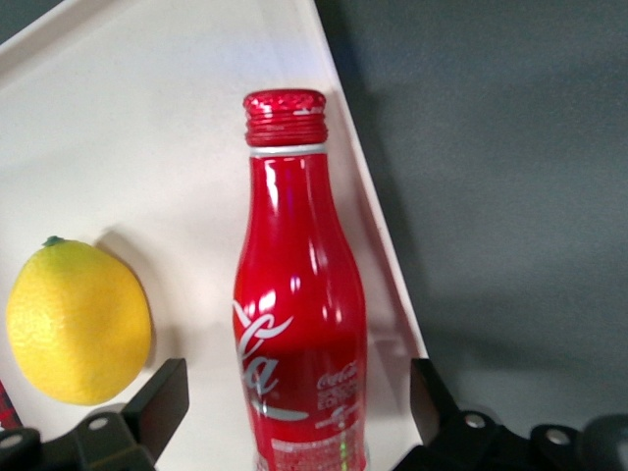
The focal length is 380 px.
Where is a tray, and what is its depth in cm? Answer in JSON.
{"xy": [147, 127], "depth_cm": 18.2}
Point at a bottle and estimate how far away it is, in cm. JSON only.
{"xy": [297, 295], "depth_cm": 12.7}
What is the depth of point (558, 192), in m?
0.143
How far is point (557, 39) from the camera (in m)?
0.131
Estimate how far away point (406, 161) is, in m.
0.155
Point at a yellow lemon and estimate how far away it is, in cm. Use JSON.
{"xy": [79, 323], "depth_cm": 16.5}
